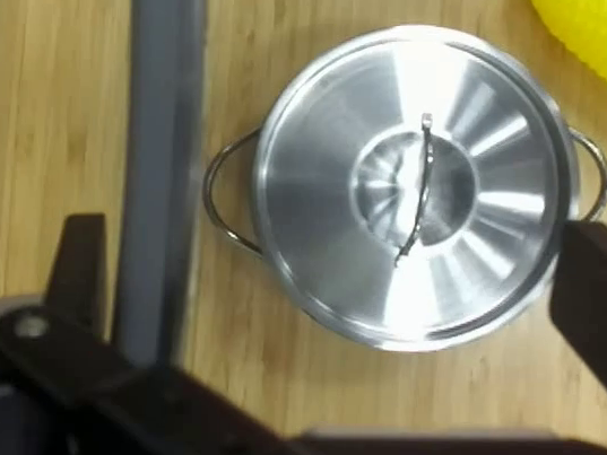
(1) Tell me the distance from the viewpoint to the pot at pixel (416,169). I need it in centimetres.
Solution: 30.4cm
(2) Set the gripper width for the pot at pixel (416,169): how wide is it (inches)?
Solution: 4.8in
